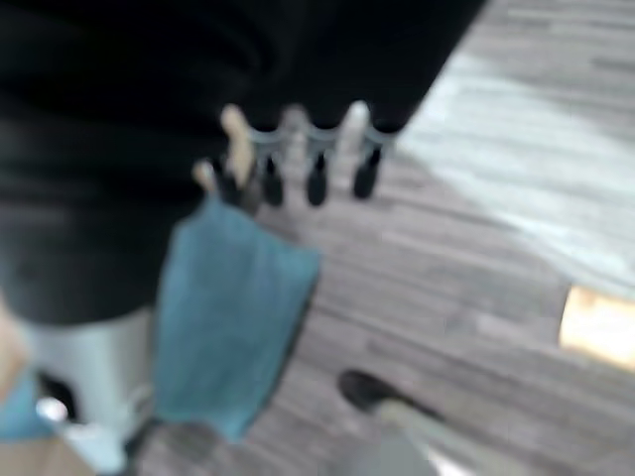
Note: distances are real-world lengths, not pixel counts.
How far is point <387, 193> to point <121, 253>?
Around 61.9 cm.
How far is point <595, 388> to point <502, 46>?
Around 68.8 cm.
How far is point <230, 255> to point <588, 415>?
Around 56.3 cm.
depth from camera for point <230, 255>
Around 45.4 cm.
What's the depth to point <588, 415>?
Around 44.3 cm.
